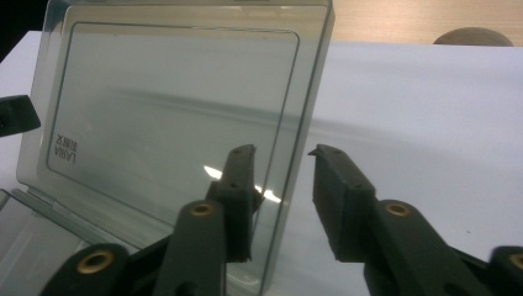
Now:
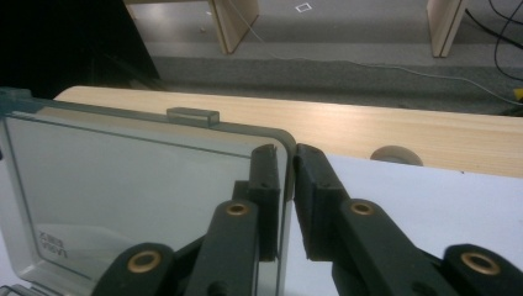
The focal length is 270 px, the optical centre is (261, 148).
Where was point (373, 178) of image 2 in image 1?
[433, 69]
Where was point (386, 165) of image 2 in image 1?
[456, 51]
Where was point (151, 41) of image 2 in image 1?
out of view
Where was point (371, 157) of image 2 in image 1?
[433, 46]
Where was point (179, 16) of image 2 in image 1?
out of view
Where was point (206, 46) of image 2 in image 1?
out of view
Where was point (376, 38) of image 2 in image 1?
out of view
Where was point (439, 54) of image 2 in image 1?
out of view
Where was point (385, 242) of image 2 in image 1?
on the gripper
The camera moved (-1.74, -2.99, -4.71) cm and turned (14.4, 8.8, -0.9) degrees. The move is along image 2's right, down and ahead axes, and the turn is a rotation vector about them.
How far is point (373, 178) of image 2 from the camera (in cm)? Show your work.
Match in image 1: (433, 69)
Lens distortion: small
Without the rotation = (433, 69) rotated by (-14.4, -8.8, 0.9) degrees = (375, 144)
Shift in y = 144 - 178 = -34 px
Pixels from centre = 144 - 148 = -4 px
Depth = (focal length * move down - pixels from centre * move ahead) / shift = (270 * (-2.99) - (-4) * (-4.71)) / (-34) = (-807.3 - 18.84) / (-34) = -826.14 / (-34) = 24.3 cm
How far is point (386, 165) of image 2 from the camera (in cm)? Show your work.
Match in image 1: (456, 51)
Lens distortion: small
Without the rotation = (456, 51) rotated by (-14.4, -8.8, 0.9) degrees = (392, 130)
Shift in y = 130 - 165 = -35 px
Pixels from centre = 130 - 148 = -18 px
Depth = (focal length * move down - pixels from centre * move ahead) / shift = (270 * (-2.99) - (-18) * (-4.71)) / (-35) = (-807.3 - 84.78) / (-35) = -892.08 / (-35) = 25.5 cm
